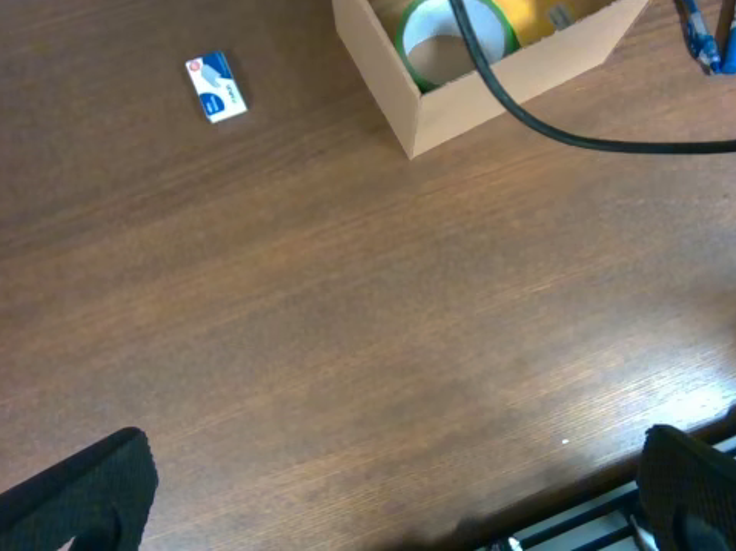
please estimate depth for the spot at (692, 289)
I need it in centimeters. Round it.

That's 38 cm.

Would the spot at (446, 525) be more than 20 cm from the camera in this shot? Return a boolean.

true

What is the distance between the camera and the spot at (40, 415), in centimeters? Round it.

That's 39 cm.

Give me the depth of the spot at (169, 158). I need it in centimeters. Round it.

It's about 42 cm away.

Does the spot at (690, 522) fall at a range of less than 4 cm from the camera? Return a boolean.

false

